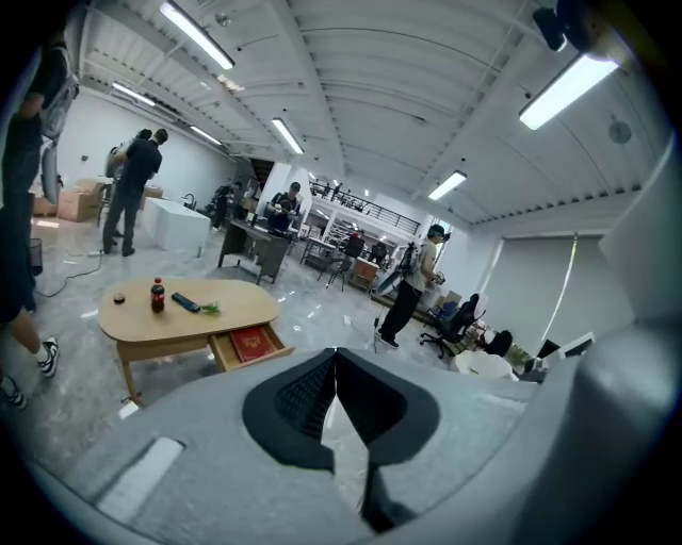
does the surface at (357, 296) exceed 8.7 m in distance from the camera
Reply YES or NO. NO
